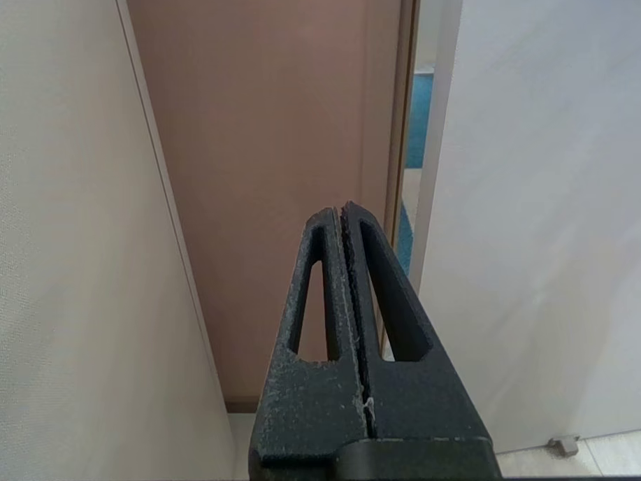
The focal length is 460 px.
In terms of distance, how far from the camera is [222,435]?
764 mm

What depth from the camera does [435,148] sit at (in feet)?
1.61

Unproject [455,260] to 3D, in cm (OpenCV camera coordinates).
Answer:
(16.4, 2.4, 56.4)

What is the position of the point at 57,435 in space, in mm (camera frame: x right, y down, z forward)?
(-160, 119, 269)

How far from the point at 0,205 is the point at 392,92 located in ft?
1.54

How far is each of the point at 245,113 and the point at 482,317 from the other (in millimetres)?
415

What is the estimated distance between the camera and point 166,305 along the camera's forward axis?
1.649 feet

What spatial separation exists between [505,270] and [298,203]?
11.53 inches

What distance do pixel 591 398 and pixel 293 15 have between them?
744mm

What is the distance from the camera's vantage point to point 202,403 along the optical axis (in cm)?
63.1

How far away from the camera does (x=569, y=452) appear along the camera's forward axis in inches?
31.69

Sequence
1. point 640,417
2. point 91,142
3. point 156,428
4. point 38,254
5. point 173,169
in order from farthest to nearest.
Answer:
point 640,417
point 173,169
point 156,428
point 91,142
point 38,254

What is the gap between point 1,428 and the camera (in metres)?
0.22

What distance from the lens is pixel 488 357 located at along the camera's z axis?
0.68 m

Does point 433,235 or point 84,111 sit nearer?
point 84,111

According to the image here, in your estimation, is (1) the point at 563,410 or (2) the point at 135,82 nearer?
(2) the point at 135,82

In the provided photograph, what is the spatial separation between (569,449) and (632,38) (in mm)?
682

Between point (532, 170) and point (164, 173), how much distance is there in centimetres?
40.9

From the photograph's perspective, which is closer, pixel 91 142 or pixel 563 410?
pixel 91 142

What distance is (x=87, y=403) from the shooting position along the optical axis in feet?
1.00

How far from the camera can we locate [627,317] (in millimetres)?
651

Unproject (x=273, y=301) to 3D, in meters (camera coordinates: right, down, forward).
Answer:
(-0.081, 0.106, 0.787)

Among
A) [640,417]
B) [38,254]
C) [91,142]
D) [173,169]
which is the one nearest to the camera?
[38,254]
